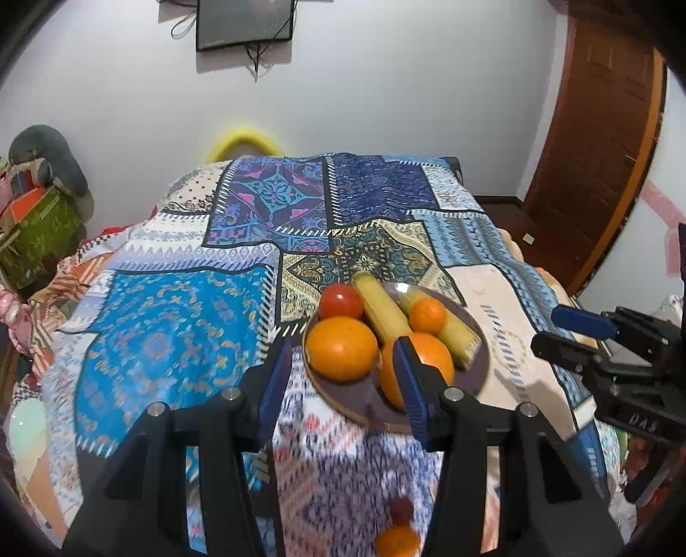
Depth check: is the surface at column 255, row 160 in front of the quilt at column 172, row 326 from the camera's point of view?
nope
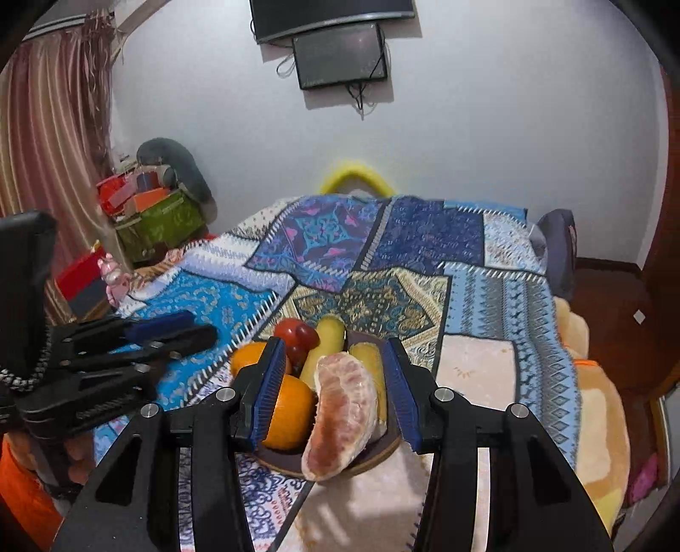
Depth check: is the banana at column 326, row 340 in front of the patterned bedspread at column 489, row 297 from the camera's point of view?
yep
